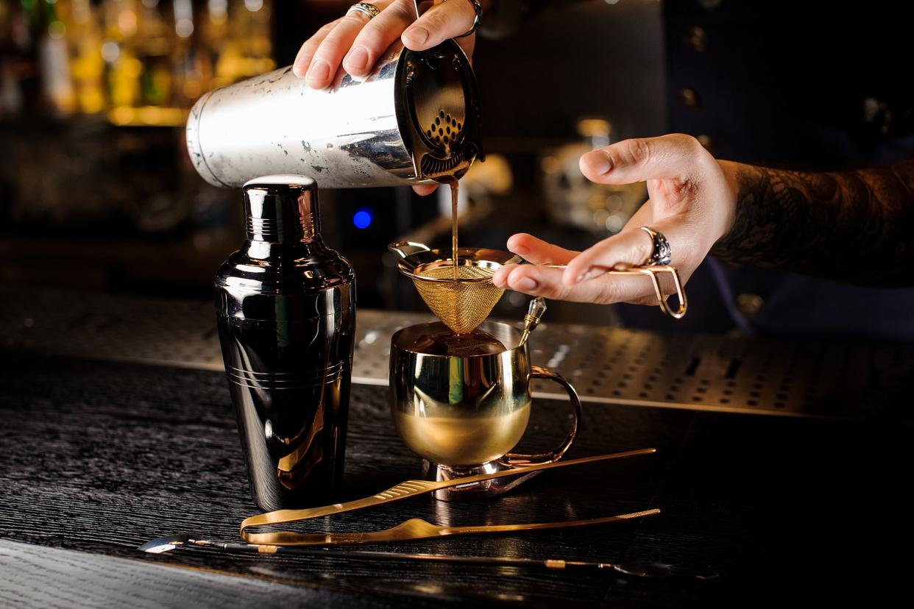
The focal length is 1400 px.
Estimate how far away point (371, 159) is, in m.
0.927
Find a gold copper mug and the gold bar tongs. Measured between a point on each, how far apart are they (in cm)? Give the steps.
Gold copper mug: at (469, 401), depth ≈ 86.3 cm
Gold bar tongs: at (419, 525), depth ≈ 85.5 cm
Offset in the image plane ≈ 8.1 cm
Depth offset = 86.3 - 85.5 = 0.8 cm
Distance = sqrt(offset in the image plane^2 + depth offset^2) = sqrt(8.1^2 + 0.8^2) = 8.1 cm
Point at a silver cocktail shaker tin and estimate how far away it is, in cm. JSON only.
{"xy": [343, 125], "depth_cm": 92.3}
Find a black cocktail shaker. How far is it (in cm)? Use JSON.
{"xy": [289, 345], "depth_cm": 85.8}
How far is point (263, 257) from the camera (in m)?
0.854
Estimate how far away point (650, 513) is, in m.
0.876
